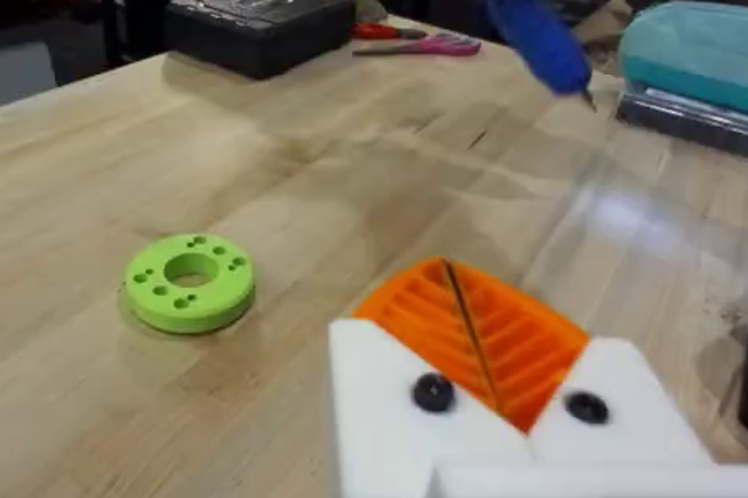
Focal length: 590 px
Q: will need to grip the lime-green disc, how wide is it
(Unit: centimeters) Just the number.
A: 8.6
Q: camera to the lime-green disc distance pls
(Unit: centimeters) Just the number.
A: 42.5
